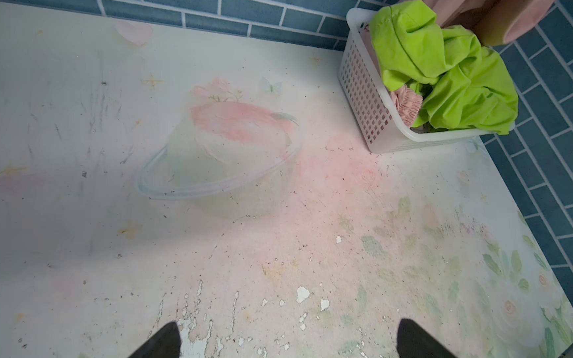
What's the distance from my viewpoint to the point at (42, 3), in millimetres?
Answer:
370
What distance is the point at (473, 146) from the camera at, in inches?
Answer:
23.6
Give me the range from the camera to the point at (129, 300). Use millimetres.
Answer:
235
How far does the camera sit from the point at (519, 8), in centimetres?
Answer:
36.4
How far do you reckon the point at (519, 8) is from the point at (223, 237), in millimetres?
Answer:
546
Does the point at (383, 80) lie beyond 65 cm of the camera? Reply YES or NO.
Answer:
NO
